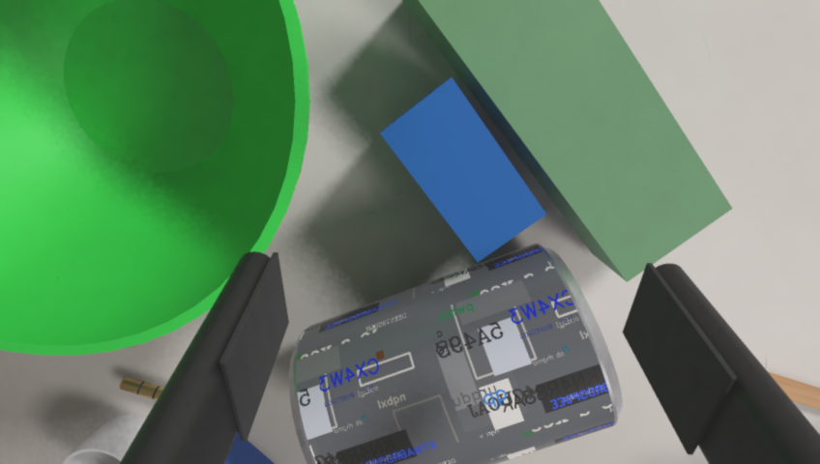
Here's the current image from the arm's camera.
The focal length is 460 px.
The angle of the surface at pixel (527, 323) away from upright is 48 deg.
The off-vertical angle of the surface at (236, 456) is 0 deg.
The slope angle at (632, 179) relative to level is 0 deg.
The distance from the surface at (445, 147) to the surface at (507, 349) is 0.071 metres.
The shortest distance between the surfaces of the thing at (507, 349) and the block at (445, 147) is 0.006 metres.
